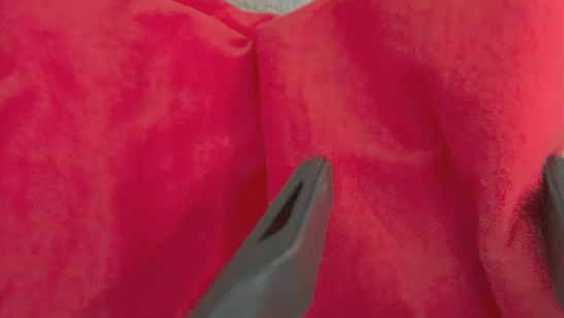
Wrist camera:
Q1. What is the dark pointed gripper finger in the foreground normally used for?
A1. Gripping and picking up things

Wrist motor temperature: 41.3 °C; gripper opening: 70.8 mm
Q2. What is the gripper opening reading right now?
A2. 70.8 mm

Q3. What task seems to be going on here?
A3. A gripper seems to be handling a piece of red cloth.

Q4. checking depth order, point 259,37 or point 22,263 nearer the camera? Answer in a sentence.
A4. I'd say point 22,263.

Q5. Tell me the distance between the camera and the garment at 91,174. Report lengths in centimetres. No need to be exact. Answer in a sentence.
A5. That's 13 cm.

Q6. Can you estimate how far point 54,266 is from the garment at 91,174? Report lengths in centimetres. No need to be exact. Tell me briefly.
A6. Straight line: 2 cm.

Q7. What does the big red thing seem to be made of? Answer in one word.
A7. Fabric

